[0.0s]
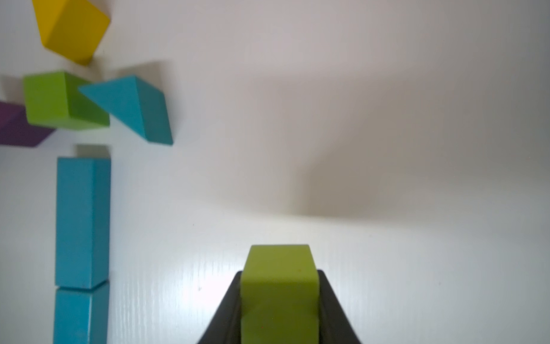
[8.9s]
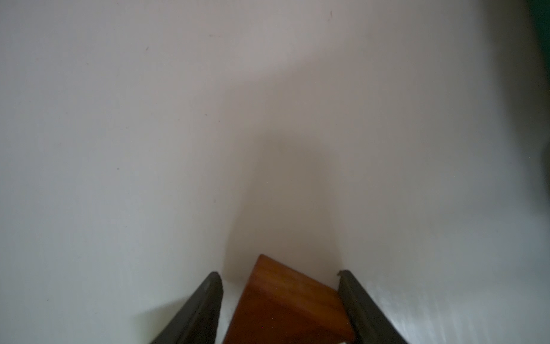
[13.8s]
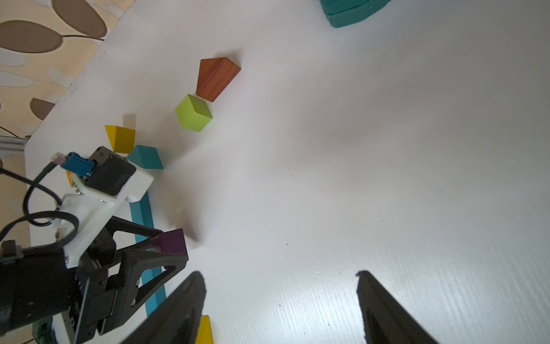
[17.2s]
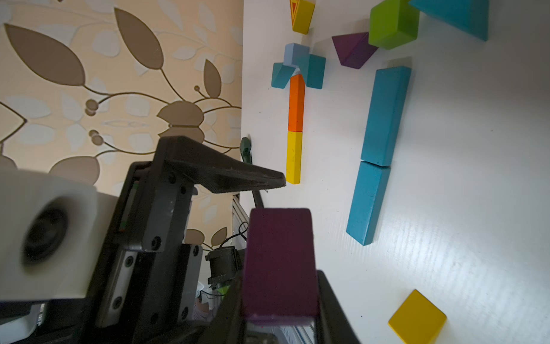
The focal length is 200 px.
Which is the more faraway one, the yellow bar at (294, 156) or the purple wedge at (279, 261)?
The yellow bar
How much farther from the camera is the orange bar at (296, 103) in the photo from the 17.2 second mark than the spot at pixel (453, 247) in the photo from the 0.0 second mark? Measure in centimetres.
17.9 centimeters
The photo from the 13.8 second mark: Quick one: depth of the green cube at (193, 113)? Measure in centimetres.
Approx. 25.5 centimeters
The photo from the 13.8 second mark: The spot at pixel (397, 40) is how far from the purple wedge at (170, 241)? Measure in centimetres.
Approx. 31.9 centimeters
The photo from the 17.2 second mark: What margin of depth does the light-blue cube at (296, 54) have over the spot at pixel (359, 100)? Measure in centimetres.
Approx. 7.0 centimeters
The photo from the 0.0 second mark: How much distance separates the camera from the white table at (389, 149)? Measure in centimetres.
Approx. 15.1 centimeters
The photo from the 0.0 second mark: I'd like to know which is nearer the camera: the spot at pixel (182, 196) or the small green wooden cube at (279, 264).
The small green wooden cube at (279, 264)
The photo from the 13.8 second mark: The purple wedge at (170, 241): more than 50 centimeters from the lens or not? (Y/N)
N
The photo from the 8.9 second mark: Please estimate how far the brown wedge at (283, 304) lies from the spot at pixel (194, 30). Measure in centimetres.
Approx. 13.4 centimeters
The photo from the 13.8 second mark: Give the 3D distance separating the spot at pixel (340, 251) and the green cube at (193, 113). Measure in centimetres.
Approx. 22.8 centimeters
